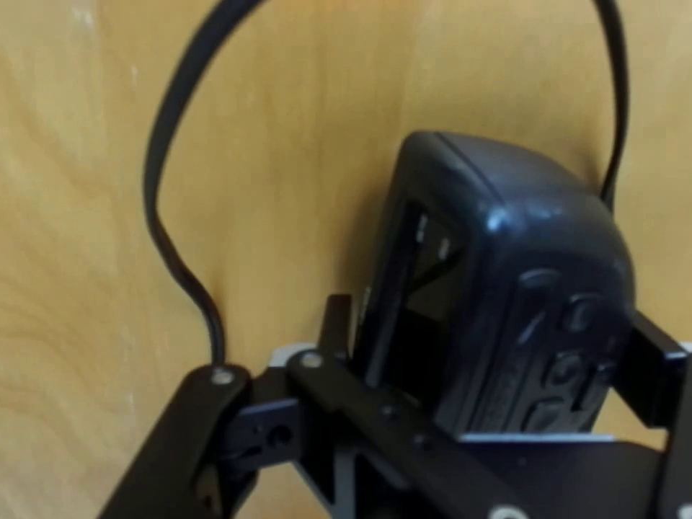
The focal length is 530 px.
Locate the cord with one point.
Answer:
(618,86)

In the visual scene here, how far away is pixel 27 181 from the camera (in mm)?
160

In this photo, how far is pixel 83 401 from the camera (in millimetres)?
203

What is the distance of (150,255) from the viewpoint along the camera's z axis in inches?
6.71

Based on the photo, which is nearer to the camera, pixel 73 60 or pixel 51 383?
pixel 73 60

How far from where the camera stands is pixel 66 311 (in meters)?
0.183

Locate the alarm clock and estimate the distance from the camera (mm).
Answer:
(503, 281), 107 mm

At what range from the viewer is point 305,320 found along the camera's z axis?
0.590 feet

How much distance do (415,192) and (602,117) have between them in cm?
6.3

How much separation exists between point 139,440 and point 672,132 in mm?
214

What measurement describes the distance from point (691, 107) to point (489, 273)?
0.083 meters

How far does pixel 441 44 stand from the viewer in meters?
0.135

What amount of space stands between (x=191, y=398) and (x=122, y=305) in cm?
8.8

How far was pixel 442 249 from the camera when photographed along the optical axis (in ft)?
0.379

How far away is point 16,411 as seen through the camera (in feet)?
0.680

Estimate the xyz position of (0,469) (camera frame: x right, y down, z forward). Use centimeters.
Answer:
(-14.2, 8.7, 22.4)

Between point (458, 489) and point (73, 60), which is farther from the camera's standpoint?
point (73, 60)

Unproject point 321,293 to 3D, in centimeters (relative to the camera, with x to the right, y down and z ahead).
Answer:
(-0.8, 1.1, 17.4)

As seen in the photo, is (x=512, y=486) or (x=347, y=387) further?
(x=347, y=387)
